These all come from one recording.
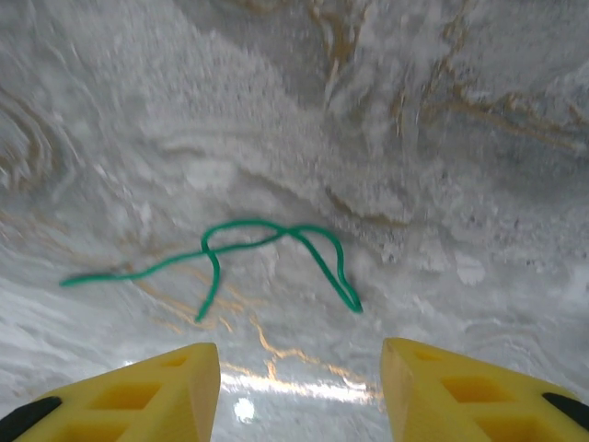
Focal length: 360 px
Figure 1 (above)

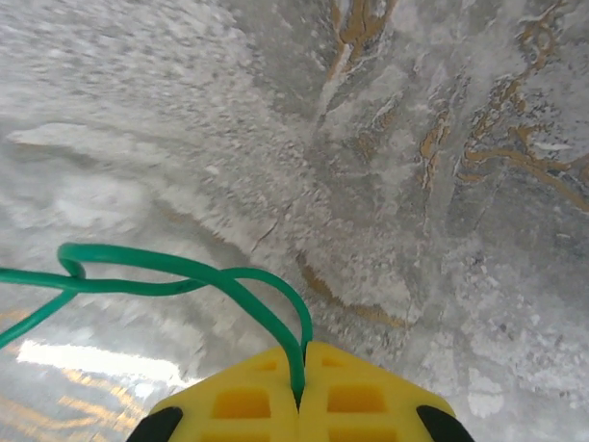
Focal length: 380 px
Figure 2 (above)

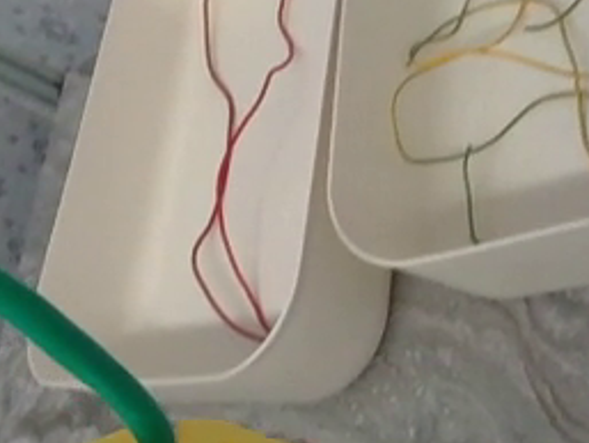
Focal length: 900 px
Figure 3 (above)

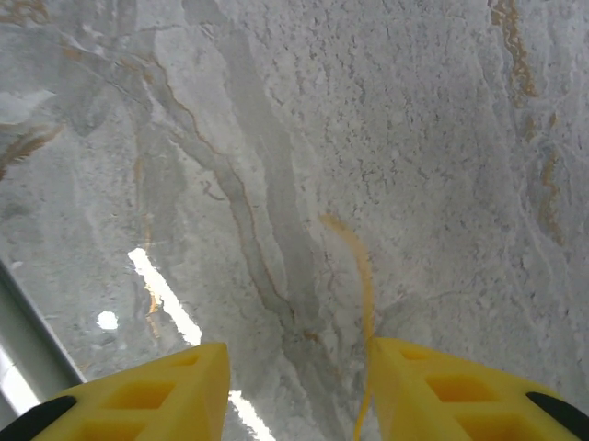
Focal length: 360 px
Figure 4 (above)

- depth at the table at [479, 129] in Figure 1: 15.4 centimetres.
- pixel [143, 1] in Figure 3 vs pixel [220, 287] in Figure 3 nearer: Pixel [220, 287] in Figure 3.
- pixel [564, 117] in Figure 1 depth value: 15.0 centimetres.
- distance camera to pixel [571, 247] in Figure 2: 10.9 centimetres.
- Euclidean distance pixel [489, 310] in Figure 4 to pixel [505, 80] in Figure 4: 8.4 centimetres.
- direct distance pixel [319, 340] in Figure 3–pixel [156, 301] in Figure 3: 22.2 centimetres.
